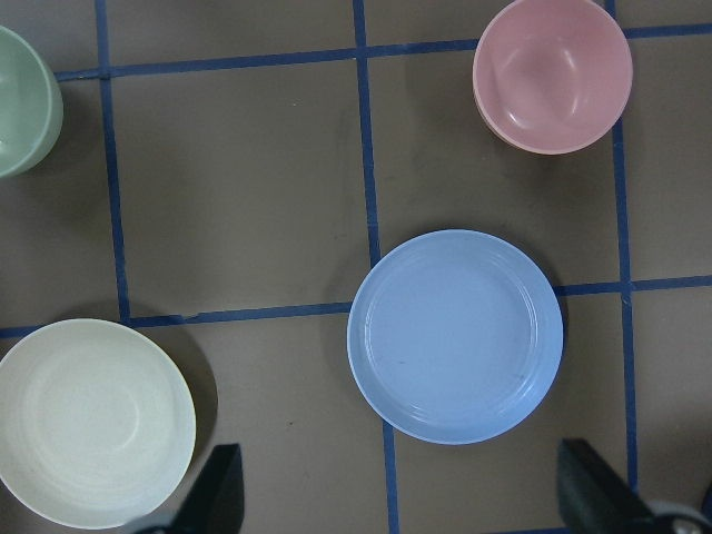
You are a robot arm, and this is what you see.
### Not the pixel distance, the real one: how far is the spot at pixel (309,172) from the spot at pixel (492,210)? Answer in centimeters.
Approximately 18.0 centimeters.

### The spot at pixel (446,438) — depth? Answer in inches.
The camera is 19.4 inches from the spot at pixel (446,438).

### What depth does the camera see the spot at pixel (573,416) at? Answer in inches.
About 20.1 inches.

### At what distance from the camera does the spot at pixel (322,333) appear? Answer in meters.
Maybe 0.506 meters.

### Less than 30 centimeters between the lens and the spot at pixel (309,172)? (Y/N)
N

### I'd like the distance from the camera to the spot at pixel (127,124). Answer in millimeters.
About 490 millimeters.

